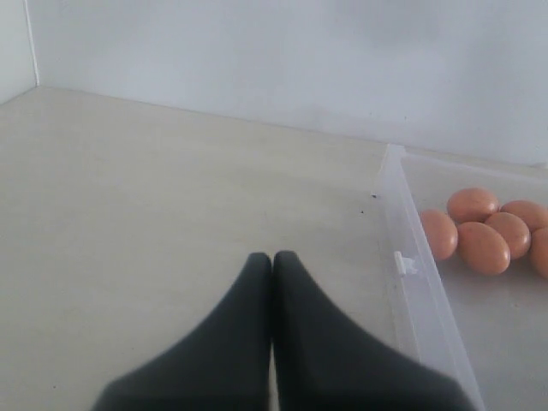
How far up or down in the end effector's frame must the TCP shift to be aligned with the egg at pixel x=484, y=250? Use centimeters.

6.5 cm down

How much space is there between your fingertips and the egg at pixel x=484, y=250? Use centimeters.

21.0 cm

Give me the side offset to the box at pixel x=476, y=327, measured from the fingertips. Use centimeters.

12.0 cm to the right

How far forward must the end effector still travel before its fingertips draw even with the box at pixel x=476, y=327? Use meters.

0.106 m

